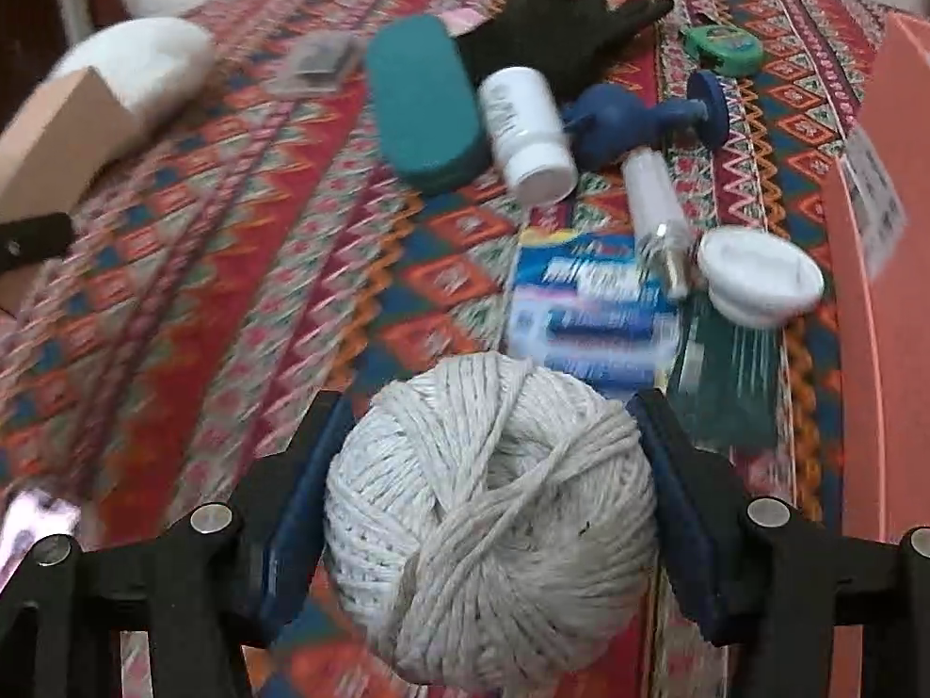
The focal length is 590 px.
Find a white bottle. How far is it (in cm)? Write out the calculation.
Location: (531, 150)
Endpoints: (492, 146), (562, 126)
Size in the image = √((562 - 492)² + (146 - 126)²) = 73 px
Actual size ≈ 4.1 cm
Distance from the camera = focal length × actual size / size in the image = 590 × 4.1 / 73 = 33.1 cm
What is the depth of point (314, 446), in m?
0.083
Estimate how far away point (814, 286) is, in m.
0.254
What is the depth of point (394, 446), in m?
0.081
